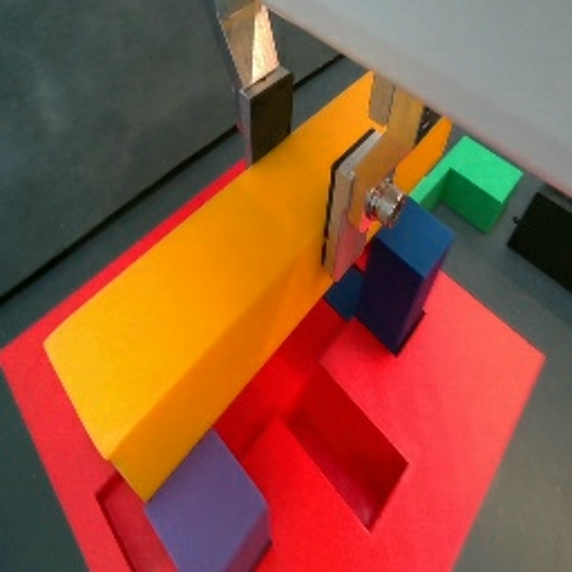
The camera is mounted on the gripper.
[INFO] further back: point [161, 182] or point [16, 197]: Point [161, 182]
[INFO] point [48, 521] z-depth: 212 millimetres
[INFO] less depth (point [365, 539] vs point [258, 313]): Point [258, 313]
